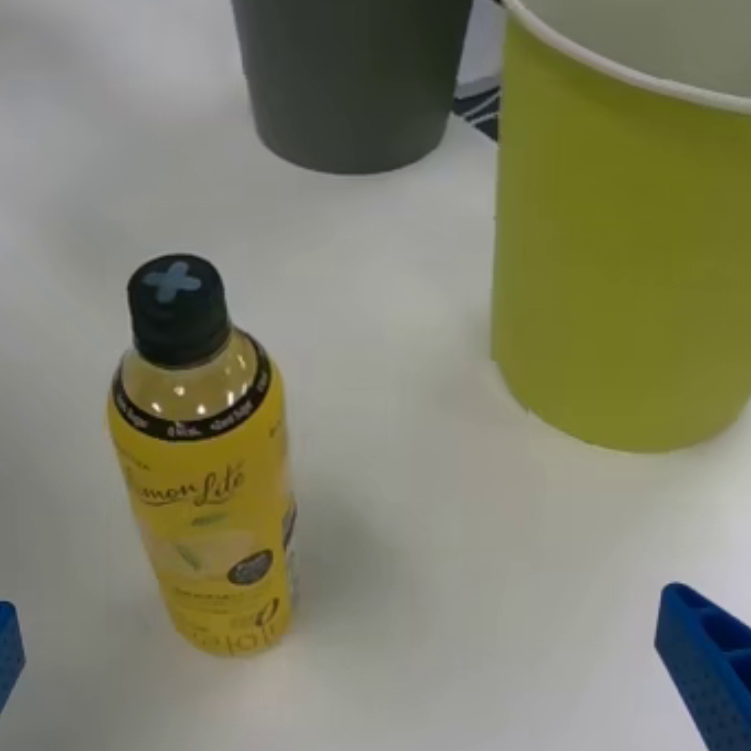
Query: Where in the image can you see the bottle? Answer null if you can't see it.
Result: <203, 461>
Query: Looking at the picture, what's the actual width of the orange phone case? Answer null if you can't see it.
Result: null
